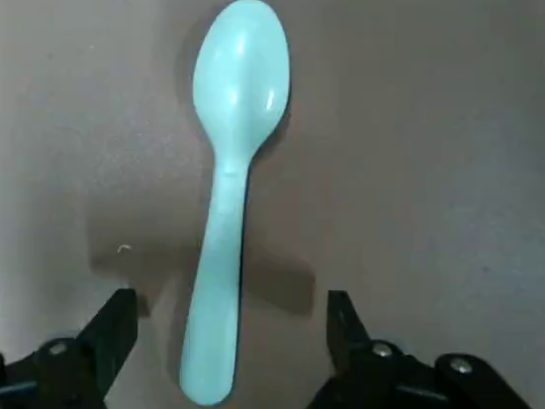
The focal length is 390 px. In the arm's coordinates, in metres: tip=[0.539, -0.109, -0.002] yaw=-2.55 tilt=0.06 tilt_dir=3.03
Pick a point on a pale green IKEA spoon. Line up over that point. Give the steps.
Pale green IKEA spoon: pixel (242, 67)
Where the gripper would land: (233, 301)
Error right in the picture ≈ 0.004 m
Error up in the picture ≈ 0.091 m
Picture right, in the arm's axes = (cos(yaw), sin(yaw)) = (cos(-2.55), sin(-2.55)) = (-0.830, -0.558)
Picture up, in the arm's axes = (-sin(yaw), cos(yaw)) = (0.558, -0.830)
Move = error right × picture right + error up × picture up = 0.004 × (-0.830, -0.558) + 0.091 × (0.558, -0.830) = (0.047, -0.078) m
Target = tip + move = (0.539, -0.109) + (0.047, -0.078) = (0.586, -0.187) m
Length of the move = √(0.047² + (-0.078)²) = 0.091 m
Already lined up (within 0.02 m)? 0.091 ≥ 0.02, so no
